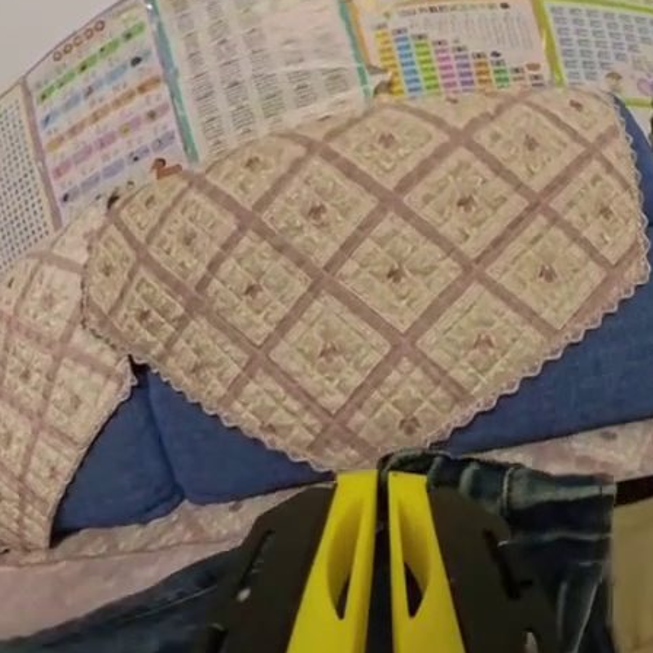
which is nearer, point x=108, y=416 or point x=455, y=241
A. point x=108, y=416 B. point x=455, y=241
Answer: B. point x=455, y=241
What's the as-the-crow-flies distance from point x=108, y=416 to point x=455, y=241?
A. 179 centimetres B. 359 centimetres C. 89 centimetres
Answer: C. 89 centimetres
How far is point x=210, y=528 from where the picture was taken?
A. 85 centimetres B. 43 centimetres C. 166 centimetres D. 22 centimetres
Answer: A. 85 centimetres
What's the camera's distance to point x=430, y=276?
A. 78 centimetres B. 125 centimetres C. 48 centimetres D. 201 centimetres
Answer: A. 78 centimetres
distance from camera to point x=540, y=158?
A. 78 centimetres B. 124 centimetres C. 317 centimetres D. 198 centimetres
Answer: A. 78 centimetres
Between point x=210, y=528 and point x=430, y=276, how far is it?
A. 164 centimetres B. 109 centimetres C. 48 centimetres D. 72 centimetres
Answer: D. 72 centimetres
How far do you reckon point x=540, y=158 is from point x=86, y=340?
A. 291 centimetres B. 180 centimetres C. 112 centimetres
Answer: C. 112 centimetres
